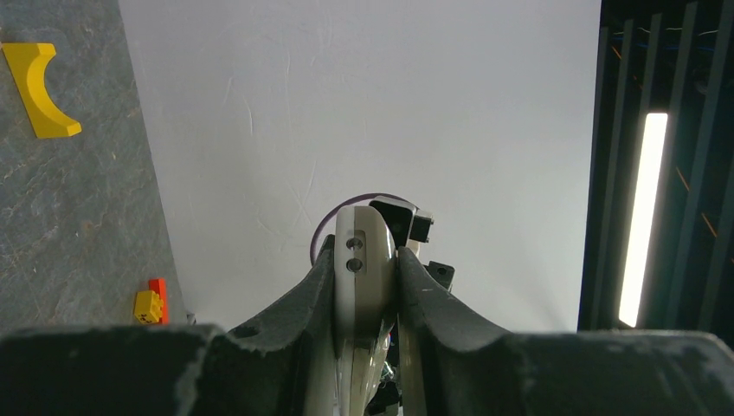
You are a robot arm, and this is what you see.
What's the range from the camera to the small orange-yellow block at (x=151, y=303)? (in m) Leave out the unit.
0.479
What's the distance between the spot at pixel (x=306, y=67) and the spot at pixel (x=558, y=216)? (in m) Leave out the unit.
0.656
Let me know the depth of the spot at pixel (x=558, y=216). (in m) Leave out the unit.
0.882
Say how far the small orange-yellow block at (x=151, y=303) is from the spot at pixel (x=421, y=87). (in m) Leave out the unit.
0.584
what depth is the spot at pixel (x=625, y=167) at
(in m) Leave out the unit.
2.307
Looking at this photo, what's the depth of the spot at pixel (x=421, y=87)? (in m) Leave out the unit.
0.736
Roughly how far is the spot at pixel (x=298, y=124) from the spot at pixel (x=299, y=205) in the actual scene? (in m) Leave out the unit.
0.156
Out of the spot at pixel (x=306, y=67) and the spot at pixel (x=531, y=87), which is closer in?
spot at pixel (x=306, y=67)
